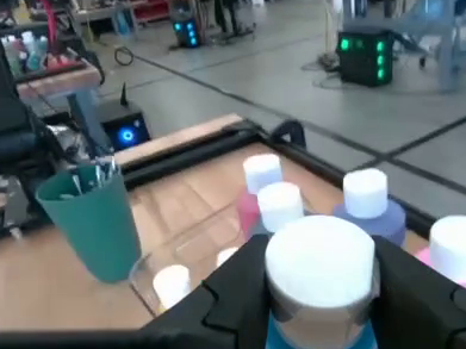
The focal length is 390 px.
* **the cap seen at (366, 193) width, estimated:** 2.6 centimetres
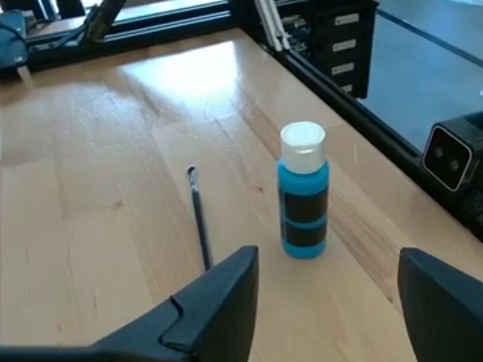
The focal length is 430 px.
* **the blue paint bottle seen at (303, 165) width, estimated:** 3.1 centimetres
